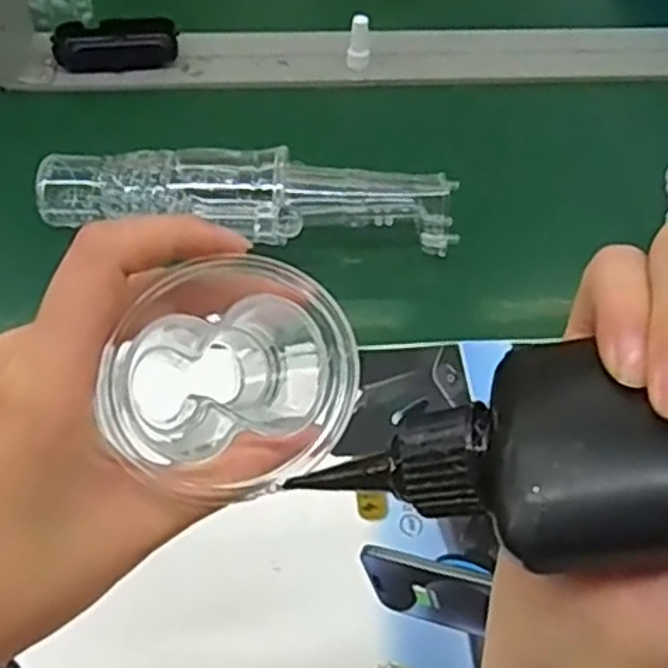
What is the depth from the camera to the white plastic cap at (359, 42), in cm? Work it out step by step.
Opposite edges: (361, 13), (356, 71)
True size across the view ≈ 5.4 cm
Size in pixels = √((361 − 356)² + (71 − 13)²) = 58 px
Focal length ≈ 800 px
Depth = focal length × true size / size in pixels = 800 × 5.4 / 58 = 74.5 cm
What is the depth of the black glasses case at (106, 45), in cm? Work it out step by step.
Opposite edges: (51, 48), (178, 43)
True size across the view ≈ 11.9 cm
Size in pixels = √((178 − 51)² + (48 − 43)²) = 127 px
Depth = focal length × true size / size in pixels = 800 × 11.9 / 127 = 75.0 cm
